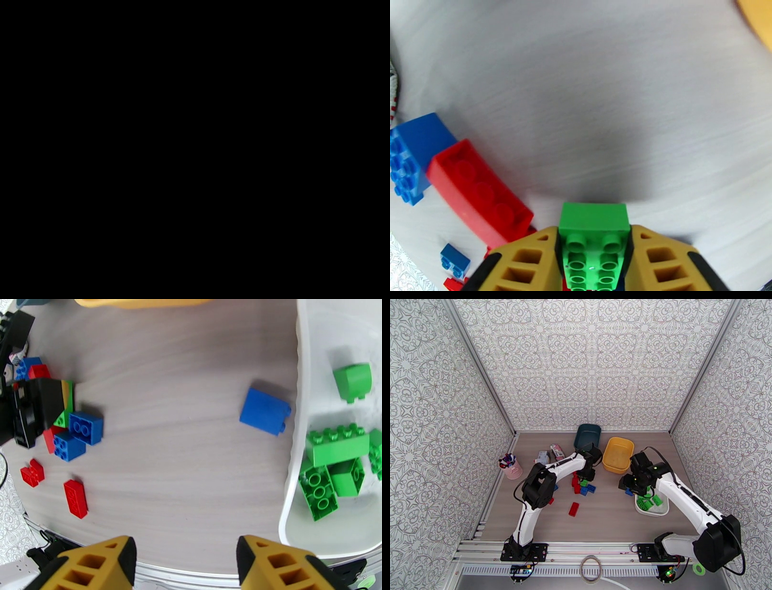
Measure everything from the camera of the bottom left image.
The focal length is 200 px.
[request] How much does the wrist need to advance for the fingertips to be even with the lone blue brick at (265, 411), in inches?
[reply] About 3.9 inches, forward only.
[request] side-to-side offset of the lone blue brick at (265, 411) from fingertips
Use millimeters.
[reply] Looks like 62 millimeters to the right.
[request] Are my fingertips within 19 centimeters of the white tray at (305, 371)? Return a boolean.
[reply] True
